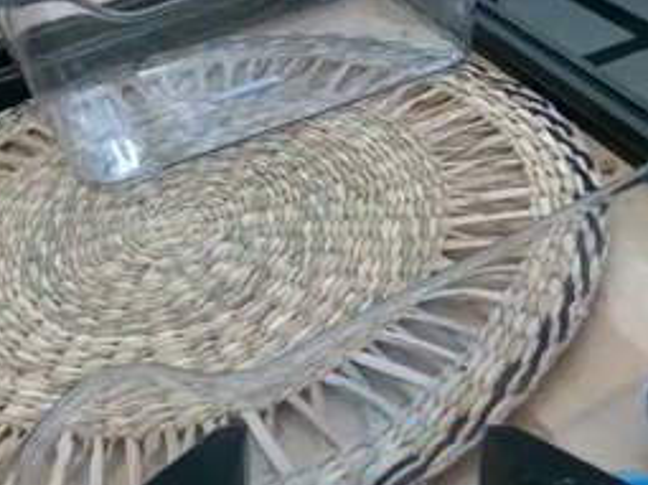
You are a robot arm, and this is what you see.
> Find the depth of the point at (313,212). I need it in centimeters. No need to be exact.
About 38cm
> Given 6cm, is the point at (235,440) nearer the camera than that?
No
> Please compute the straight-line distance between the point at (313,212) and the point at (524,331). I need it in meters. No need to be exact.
About 0.12m
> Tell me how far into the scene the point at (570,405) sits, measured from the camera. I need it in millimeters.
About 281mm
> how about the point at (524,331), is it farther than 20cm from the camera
Yes
